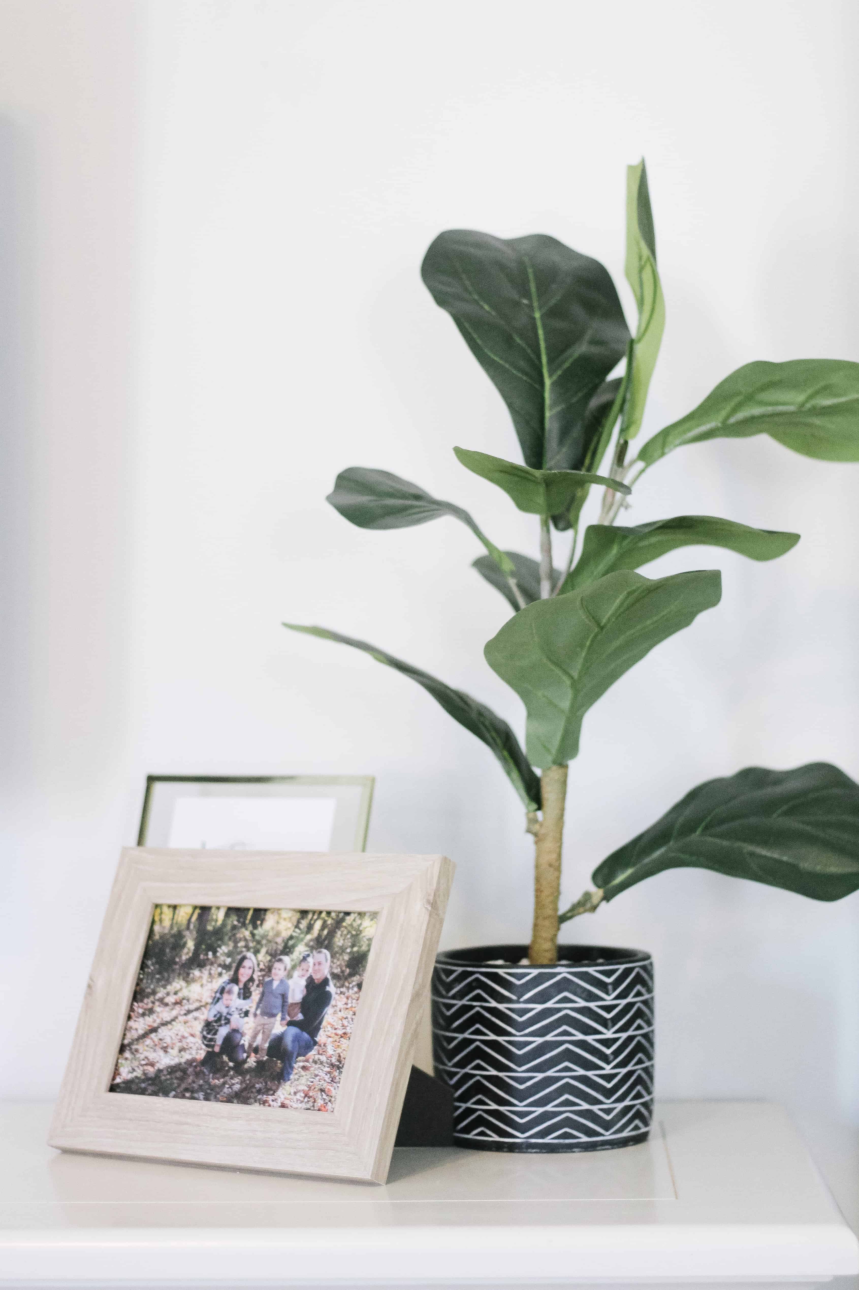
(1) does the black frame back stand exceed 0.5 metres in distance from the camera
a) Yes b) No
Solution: a
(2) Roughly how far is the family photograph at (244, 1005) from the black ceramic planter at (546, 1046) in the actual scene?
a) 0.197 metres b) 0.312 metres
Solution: a
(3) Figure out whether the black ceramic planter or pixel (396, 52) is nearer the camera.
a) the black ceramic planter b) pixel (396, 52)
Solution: a
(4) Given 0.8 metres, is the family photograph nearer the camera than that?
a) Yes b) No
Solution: b
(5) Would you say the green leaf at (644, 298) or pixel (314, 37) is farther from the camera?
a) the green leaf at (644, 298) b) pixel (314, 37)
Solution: b
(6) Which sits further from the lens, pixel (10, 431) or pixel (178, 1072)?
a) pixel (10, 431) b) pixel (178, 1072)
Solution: a
